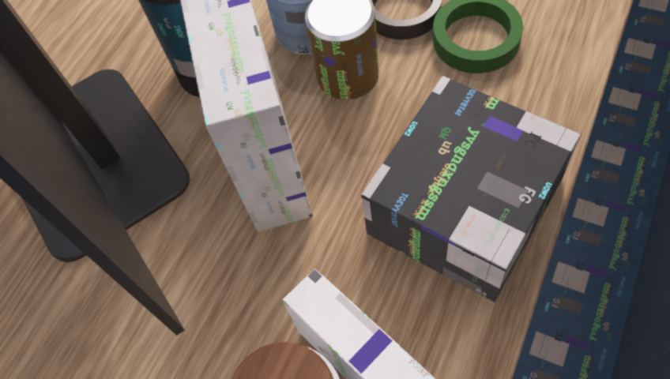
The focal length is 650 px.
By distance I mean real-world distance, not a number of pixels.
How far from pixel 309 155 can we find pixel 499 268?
265mm

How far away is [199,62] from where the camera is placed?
54.8 centimetres

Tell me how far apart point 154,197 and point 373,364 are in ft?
1.084

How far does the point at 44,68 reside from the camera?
1.964 feet

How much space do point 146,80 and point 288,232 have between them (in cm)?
28.5

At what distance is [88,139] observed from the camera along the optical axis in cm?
69.5

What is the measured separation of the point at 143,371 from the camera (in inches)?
24.89

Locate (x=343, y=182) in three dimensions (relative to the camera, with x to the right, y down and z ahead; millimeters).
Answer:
(9, -7, 710)

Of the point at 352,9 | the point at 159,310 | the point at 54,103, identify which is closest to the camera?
the point at 159,310

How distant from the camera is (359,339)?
52.5cm

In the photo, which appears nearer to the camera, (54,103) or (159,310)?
(159,310)

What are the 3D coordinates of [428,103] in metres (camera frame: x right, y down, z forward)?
(0.092, -0.085, 0.642)

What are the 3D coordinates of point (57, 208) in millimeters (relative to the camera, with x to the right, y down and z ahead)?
(-150, 10, 352)

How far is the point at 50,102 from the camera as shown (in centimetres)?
63.0

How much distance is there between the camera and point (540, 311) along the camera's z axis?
135.4 centimetres

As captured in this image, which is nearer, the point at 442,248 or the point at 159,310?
the point at 159,310

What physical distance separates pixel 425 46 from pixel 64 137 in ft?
1.394

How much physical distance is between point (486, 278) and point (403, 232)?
0.285 feet

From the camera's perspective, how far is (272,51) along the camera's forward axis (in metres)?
0.810

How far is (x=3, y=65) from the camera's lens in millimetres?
515

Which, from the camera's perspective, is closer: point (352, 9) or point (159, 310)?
point (159, 310)

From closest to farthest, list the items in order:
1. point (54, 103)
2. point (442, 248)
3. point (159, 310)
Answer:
point (159, 310), point (442, 248), point (54, 103)

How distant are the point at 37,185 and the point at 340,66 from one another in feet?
1.380
